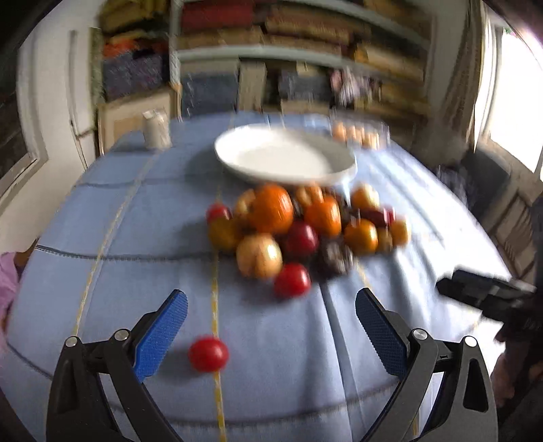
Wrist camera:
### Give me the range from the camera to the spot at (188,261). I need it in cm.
21 centimeters

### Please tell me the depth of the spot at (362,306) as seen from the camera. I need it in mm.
101 millimeters

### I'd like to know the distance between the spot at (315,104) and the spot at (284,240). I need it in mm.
1378 millimeters

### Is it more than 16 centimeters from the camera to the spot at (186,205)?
yes

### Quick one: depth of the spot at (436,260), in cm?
23 centimeters

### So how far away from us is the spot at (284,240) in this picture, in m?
0.20 meters

